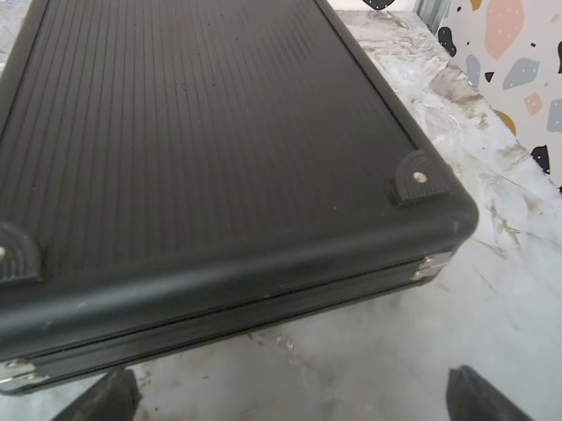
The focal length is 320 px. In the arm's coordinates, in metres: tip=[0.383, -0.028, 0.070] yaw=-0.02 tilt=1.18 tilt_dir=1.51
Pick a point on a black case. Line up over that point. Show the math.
Black case: pixel (206, 184)
Where the gripper would land: (285, 417)
Gap right in the picture ~ -0.036 m
Gap up in the picture ~ 0.061 m
Picture right, in the arm's axes = (cos(yaw), sin(yaw)) = (cos(-0.02), sin(-0.02)) = (1.000, -0.020)
Picture up, in the arm's axes = (-sin(yaw), cos(yaw)) = (0.020, 1.000)
Move = gap right * picture right + gap up * picture up = -0.036 * (1.000, -0.020) + 0.061 * (0.020, 1.000) = (-0.035, 0.062) m
New position = tip + move = (0.383, -0.028) + (-0.035, 0.062) = (0.348, 0.034) m
Distance to move = sqrt((-0.035)**2 + 0.062**2) = 0.071 m
Lined up already (within 0.02 m)? 0.071 >= 0.02, so no
